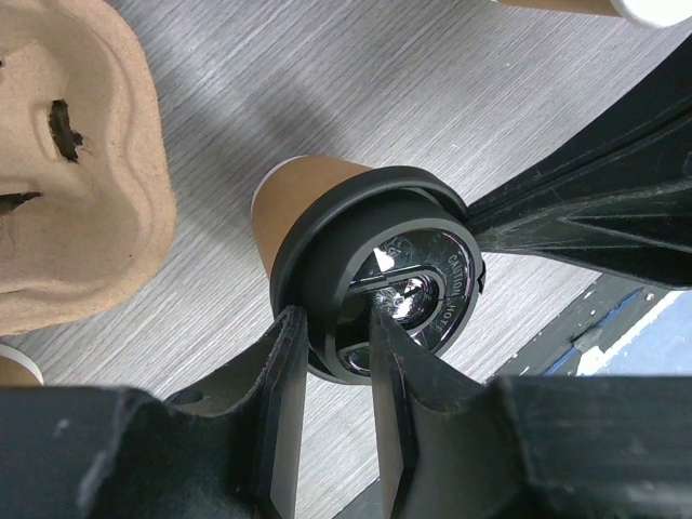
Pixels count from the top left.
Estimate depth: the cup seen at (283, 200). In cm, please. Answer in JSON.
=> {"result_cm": 17.7}
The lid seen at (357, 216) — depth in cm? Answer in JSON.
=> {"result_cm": 13.8}
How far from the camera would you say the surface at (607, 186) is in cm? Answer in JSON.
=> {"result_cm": 12.2}
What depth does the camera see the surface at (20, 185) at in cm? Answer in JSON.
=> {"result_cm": 15.0}
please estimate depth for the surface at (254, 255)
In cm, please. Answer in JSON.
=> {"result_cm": 23.7}
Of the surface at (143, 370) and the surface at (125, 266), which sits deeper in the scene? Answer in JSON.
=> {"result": "surface at (143, 370)"}
